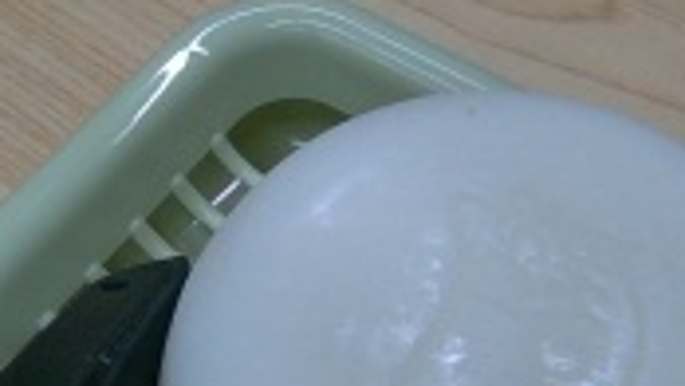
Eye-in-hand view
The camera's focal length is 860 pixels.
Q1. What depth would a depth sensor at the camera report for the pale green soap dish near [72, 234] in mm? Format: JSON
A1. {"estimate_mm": 115}

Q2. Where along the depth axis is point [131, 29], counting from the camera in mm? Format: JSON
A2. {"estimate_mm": 172}

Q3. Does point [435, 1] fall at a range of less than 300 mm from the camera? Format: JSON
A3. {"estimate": true}

